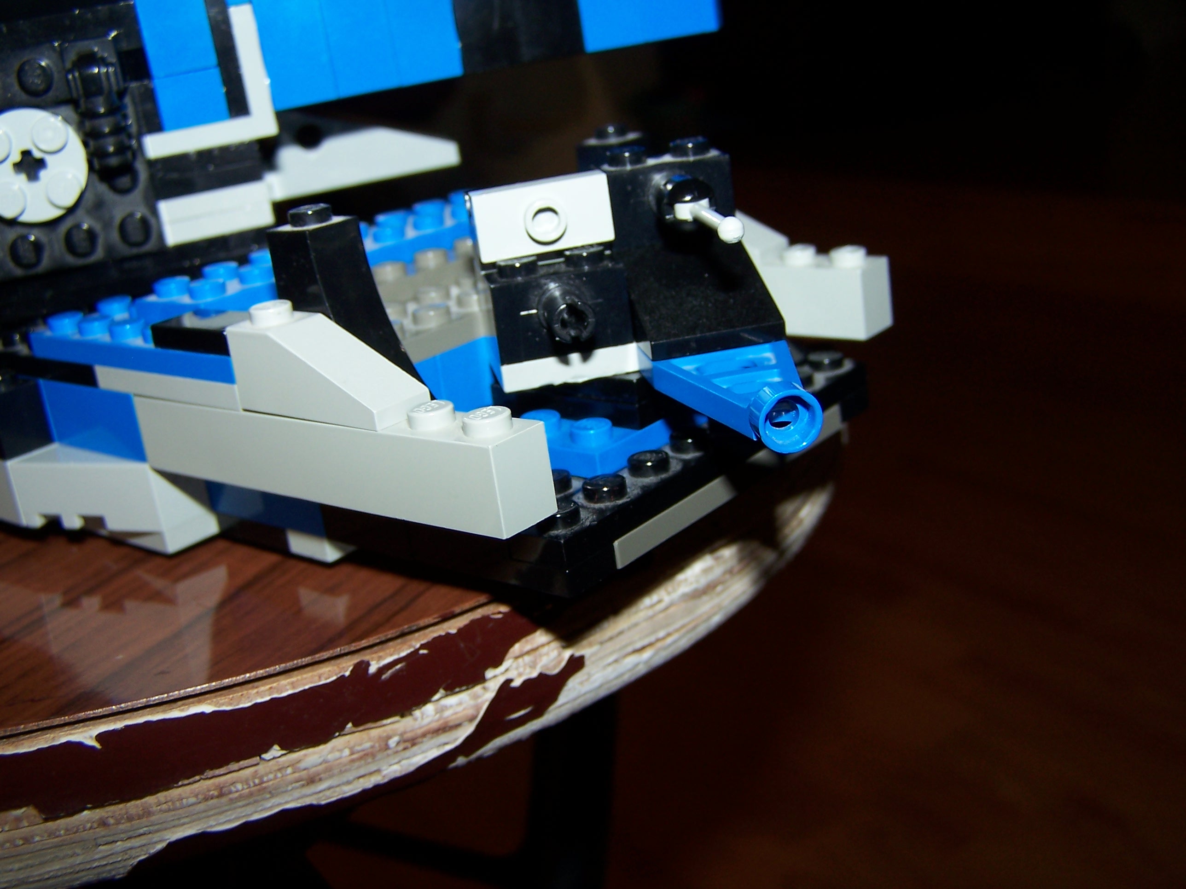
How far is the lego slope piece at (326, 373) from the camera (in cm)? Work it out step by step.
Edge pixels: (230, 355), (427, 387)
Physical span ≈ 2.2 cm
Apparent span = √((427 − 230)² + (387 − 355)²) = 200 px
Focal length ≈ 1370 px
Distance from the camera = focal length × physical span ÷ apparent span = 1370 × 2.2 ÷ 200 = 15.1 cm
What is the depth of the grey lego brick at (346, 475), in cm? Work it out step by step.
Edge pixels: (147, 457), (552, 481)
Physical span ≈ 4.6 cm
Apparent span = √((552 − 147)² + (481 − 457)²) = 406 px
Distance from the camera = focal length × physical span ÷ apparent span = 1370 × 4.6 ÷ 406 = 15.5 cm
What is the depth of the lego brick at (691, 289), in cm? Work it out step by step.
Edge pixels: (634, 330), (775, 303)
Physical span ≈ 1.7 cm
Apparent span = √((775 − 634)² + (330 − 303)²) = 144 px
Distance from the camera = focal length × physical span ÷ apparent span = 1370 × 1.7 ÷ 144 = 16.2 cm
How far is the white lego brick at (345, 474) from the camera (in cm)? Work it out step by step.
Edge pixels: (146, 458), (552, 479)
Physical span ≈ 4.7 cm
Apparent span = √((552 − 146)² + (479 − 458)²) = 407 px
Distance from the camera = focal length × physical span ÷ apparent span = 1370 × 4.7 ÷ 407 = 15.8 cm
